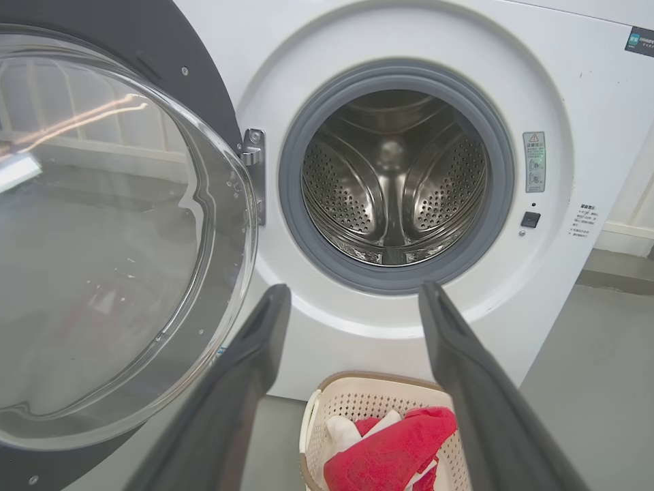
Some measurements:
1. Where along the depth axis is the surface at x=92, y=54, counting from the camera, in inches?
9 in from the camera.
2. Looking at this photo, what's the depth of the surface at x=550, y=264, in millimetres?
Approximately 454 mm.
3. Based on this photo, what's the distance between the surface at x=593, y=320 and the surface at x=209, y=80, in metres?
Best guess: 1.28 m.
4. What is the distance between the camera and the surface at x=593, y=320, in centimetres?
Roughly 102 cm.
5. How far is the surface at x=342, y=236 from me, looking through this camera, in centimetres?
58 cm, roughly.
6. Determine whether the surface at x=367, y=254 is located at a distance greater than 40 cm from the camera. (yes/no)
Yes
